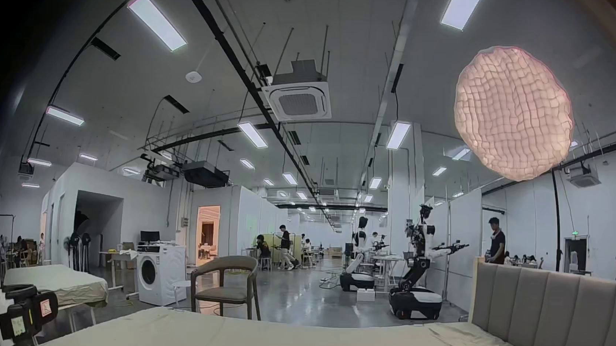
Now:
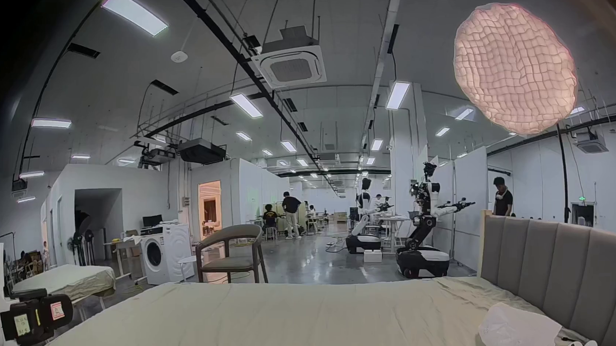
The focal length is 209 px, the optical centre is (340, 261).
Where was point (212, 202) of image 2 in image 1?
[210, 225]
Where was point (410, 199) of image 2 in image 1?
[405, 239]
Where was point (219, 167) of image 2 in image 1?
[220, 192]
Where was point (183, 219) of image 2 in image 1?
[180, 240]
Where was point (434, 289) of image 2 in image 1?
[425, 336]
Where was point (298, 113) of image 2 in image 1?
[301, 146]
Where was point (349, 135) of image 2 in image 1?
[348, 171]
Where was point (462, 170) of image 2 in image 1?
[457, 210]
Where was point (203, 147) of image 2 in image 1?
[207, 170]
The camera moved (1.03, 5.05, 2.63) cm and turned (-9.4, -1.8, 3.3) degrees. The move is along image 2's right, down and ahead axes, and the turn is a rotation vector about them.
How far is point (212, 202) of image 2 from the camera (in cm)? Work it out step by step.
In image 1: (210, 225)
Lens distortion: too large to triangulate
Estimated depth ~ 707.4 cm
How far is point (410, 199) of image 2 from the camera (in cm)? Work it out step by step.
In image 1: (405, 239)
Lens distortion: small
With the camera's turn undone = (405, 239) rotated by (9.4, 1.8, -3.3) degrees = (412, 199)
Shift in x = 412 - 410 = 2 px, too small to triangulate
Estimated depth ~ 575.9 cm
